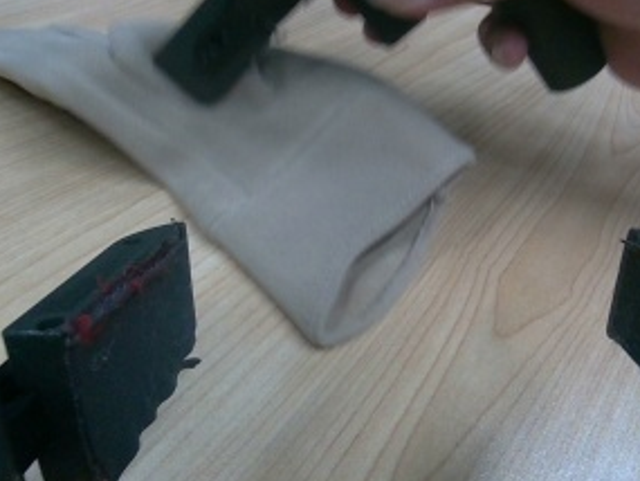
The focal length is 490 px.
Which is closer to the camera if you compare the surface at (533, 171) and the beige glove @ (308, 189)?
Answer: beige glove @ (308, 189)
Tell me how far into the scene the surface at (317, 70) sits, measured from the camera. In millimeters, please. Digits only.
Answer: 189
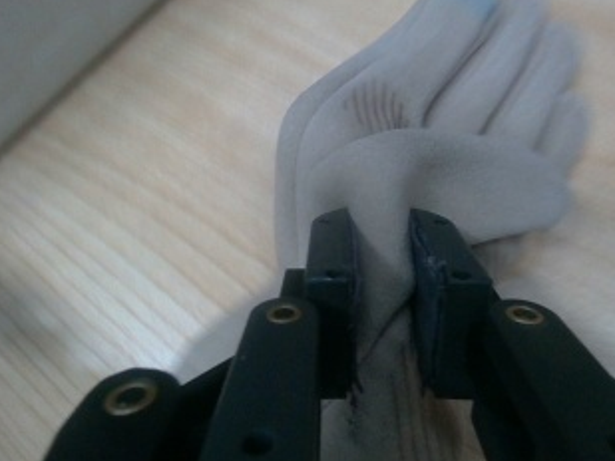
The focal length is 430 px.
Which is closer to the camera if you compare the beige glove @ (470, 177) and the surface at (172, 356)?
Answer: beige glove @ (470, 177)
Tell me how far into the scene the surface at (442, 173) sits, measured from the camera. In millimeters, please. Digits only.
Answer: 105
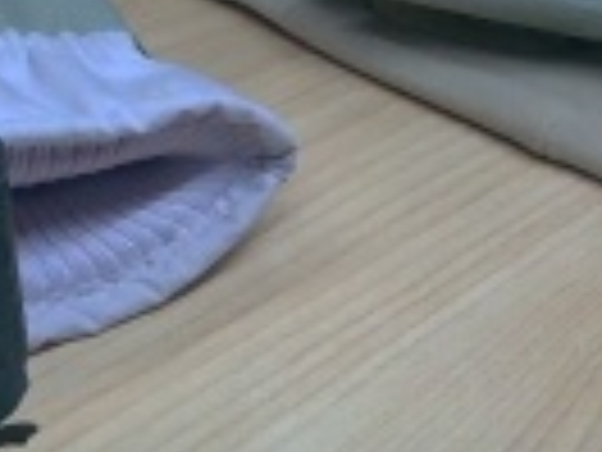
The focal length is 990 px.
Which is closer to the camera if you compare the surface at (458, 230) and the tan glove @ (526, 84)?
Answer: surface at (458, 230)
Tell me how far into the scene the surface at (43, 248) sits, measured from the camera. In millimeters, please. Digits only.
Answer: 194
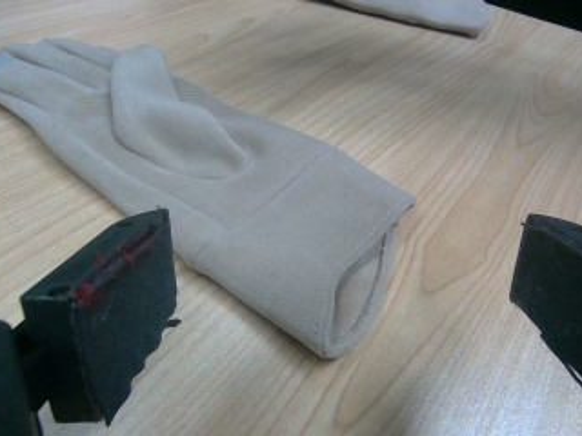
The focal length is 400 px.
Which is closer to the camera if you compare the surface at (231, 420) and the glove @ (222, 171)?
Answer: surface at (231, 420)
Tell me how far into the scene the surface at (68, 124) sits, measured from the camera. In millimeters, please. Digits only.
Answer: 189
